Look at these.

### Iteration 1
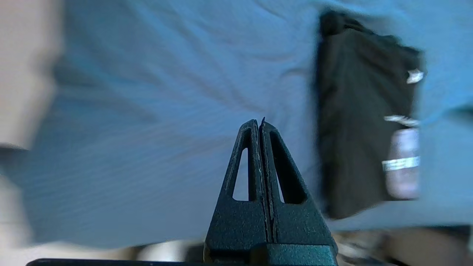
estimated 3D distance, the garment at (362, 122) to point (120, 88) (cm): 36.0
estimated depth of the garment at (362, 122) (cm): 39.2
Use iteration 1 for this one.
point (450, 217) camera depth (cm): 66.3

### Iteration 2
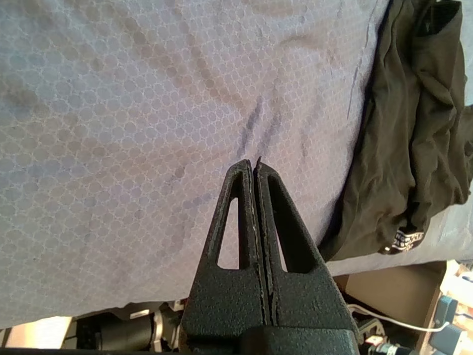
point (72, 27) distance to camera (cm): 15.9
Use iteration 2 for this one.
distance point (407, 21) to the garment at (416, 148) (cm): 15.3

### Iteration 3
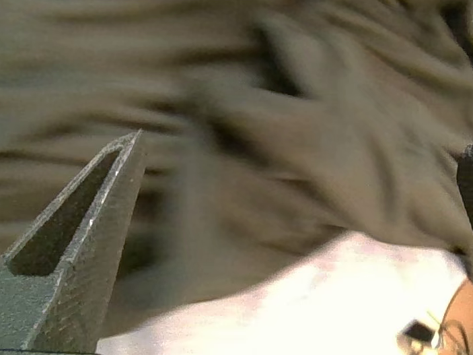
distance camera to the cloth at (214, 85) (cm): 24.9
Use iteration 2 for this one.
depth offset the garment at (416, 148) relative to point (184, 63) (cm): 21.6
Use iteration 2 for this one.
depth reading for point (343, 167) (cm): 36.7
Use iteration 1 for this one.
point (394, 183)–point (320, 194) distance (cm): 17.6
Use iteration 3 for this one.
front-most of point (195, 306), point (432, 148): point (195, 306)
